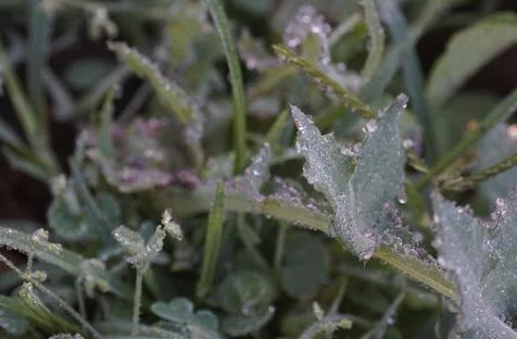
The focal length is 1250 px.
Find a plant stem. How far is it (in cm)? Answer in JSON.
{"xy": [311, 223], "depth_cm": 29.6}
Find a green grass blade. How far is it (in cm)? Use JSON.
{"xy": [212, 242], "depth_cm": 31.8}
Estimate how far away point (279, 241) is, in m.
0.333
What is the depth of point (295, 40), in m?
0.348
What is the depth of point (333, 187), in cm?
28.1
